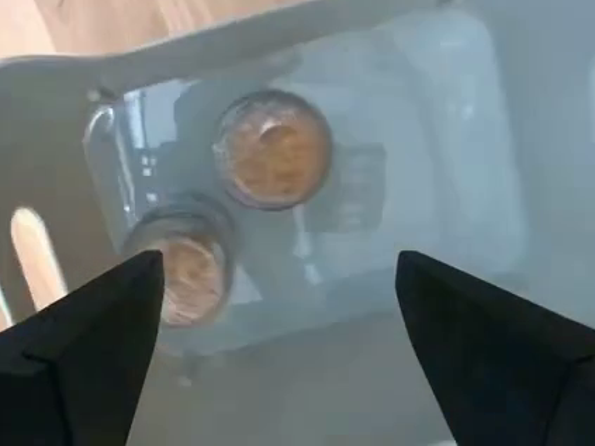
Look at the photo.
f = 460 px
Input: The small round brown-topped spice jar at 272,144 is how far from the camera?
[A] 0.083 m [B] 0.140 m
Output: B
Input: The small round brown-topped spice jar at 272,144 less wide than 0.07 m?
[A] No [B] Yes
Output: B
